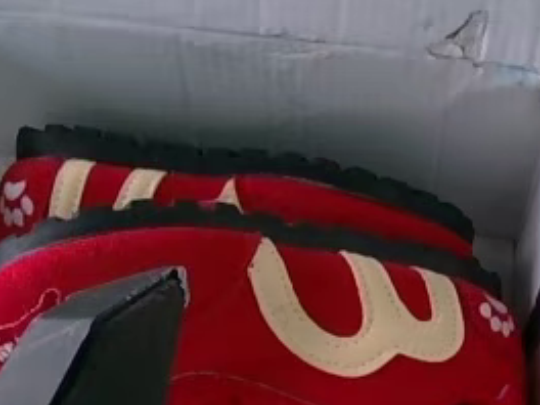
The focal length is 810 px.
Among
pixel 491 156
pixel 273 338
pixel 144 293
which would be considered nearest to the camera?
pixel 144 293

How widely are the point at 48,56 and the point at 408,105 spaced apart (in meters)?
0.118

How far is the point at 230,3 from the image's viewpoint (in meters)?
0.256

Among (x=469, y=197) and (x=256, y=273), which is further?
(x=469, y=197)

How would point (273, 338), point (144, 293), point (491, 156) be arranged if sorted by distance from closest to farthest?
point (144, 293) < point (273, 338) < point (491, 156)

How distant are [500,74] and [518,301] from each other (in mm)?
76

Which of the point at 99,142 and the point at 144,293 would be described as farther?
the point at 99,142

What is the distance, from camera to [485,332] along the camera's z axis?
0.722ft

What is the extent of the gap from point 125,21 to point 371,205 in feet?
0.318

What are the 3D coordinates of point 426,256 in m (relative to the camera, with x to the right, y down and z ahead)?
(0.046, 0.016, 0.234)

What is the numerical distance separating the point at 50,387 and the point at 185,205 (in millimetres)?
158

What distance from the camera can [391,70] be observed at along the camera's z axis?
252 millimetres

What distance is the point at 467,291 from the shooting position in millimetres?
227

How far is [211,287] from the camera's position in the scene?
0.214 metres

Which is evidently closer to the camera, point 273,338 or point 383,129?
point 273,338

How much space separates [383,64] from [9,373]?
0.638ft

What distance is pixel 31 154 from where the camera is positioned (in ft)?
0.912

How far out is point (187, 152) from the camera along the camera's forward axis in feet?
0.881

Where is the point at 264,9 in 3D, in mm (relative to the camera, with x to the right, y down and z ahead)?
(-1, -59, 254)

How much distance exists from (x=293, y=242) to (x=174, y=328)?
4.91 inches

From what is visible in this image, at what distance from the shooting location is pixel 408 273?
22.4 centimetres

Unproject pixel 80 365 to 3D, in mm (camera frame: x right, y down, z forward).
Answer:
(-17, 15, 75)

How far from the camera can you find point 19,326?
0.211 meters
